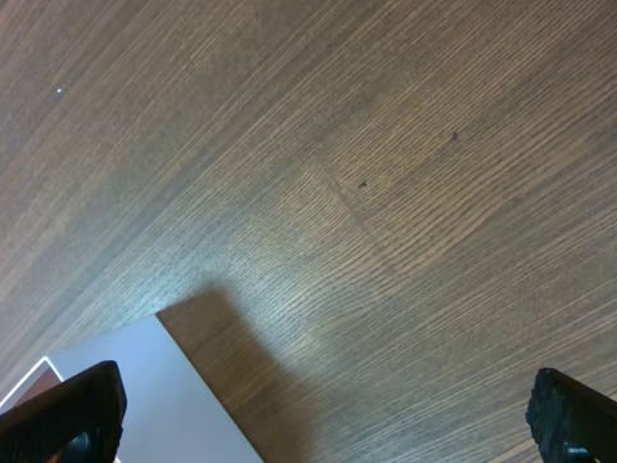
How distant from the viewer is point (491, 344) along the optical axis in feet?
0.807

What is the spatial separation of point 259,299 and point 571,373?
0.663 feet

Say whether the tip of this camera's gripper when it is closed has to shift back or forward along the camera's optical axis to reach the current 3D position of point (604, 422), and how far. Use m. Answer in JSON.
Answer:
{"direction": "back", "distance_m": 0.026}

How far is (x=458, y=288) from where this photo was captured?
0.821 feet

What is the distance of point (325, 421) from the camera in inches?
11.37

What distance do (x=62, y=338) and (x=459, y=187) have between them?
34.8cm

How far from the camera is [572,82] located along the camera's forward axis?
21.9 cm

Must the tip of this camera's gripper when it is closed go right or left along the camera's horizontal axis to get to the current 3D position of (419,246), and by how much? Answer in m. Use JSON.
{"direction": "right", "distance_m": 0.064}

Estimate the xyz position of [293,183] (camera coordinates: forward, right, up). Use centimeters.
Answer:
(28.3, -1.0, 3.3)

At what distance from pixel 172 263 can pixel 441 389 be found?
21.1 cm

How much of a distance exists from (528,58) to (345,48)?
0.109 m

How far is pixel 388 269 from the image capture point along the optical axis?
264 mm

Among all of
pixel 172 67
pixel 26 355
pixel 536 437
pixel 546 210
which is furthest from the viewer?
pixel 26 355

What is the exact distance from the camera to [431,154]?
0.249 metres

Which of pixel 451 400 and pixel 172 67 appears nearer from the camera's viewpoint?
pixel 451 400

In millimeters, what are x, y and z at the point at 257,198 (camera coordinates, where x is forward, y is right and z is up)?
(293, -35, 23)

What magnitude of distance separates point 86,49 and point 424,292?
0.315 m

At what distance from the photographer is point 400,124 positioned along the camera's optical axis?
25.4cm

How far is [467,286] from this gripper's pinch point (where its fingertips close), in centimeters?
17.8

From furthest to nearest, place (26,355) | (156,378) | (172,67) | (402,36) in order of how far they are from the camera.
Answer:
(26,355) > (172,67) > (156,378) > (402,36)

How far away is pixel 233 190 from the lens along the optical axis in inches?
11.78

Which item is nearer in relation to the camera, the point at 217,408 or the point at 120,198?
the point at 217,408

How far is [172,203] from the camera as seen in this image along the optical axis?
0.318 m

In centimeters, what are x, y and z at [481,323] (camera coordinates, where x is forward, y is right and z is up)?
(24.7, 10.5, -5.6)

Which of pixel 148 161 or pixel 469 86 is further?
pixel 148 161

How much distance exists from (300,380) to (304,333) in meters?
0.034

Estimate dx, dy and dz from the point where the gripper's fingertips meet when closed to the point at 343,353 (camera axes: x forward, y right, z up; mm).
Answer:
(185, 18, -47)
